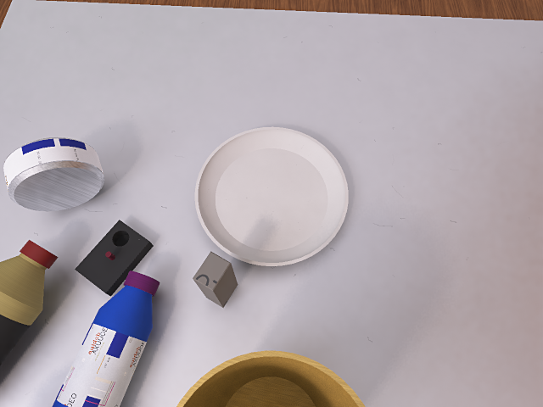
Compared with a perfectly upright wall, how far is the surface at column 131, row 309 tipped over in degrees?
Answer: approximately 57 deg
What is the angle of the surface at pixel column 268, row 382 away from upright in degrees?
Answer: approximately 90 deg
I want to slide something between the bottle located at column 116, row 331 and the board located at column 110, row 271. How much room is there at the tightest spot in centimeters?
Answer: approximately 1.2 centimeters
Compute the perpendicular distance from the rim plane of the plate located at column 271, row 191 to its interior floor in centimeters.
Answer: approximately 1.3 centimeters
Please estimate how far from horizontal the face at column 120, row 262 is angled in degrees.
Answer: approximately 0 deg
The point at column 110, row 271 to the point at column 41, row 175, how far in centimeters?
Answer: approximately 10.8 centimeters
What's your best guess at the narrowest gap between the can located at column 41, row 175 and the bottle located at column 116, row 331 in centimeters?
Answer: approximately 9.9 centimeters
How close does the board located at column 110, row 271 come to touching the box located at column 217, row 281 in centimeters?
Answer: approximately 7.7 centimeters
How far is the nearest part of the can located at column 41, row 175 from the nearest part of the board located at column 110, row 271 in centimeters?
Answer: approximately 3.9 centimeters
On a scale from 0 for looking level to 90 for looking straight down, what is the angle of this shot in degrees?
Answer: approximately 66 deg
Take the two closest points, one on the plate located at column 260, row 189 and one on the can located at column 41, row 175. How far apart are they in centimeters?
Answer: approximately 9.1 centimeters
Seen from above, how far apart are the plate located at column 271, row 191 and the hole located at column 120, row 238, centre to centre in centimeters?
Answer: approximately 15.9 centimeters
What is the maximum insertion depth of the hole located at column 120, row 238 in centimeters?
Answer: approximately 1.3 centimeters
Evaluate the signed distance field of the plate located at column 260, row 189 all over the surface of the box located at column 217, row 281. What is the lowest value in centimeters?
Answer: approximately 1.8 centimeters
